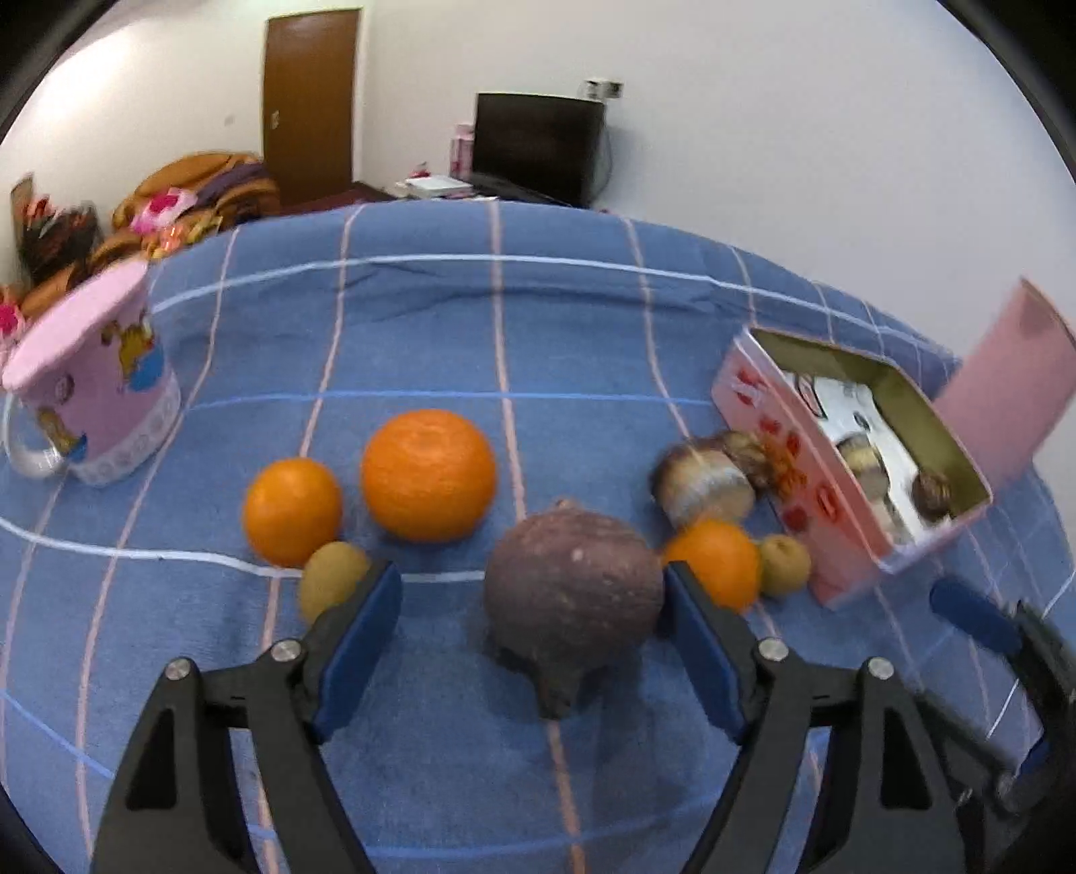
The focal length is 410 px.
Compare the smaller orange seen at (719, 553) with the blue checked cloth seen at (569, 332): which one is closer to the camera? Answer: The smaller orange
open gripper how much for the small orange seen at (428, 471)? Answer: 4.5cm
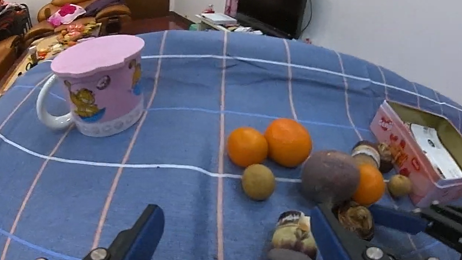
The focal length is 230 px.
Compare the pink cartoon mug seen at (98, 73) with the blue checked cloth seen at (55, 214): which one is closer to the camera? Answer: The blue checked cloth
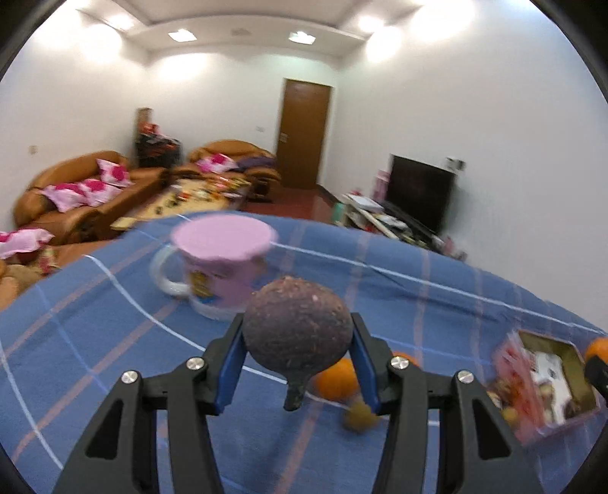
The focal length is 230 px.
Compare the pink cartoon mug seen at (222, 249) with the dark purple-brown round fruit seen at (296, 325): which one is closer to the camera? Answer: The dark purple-brown round fruit
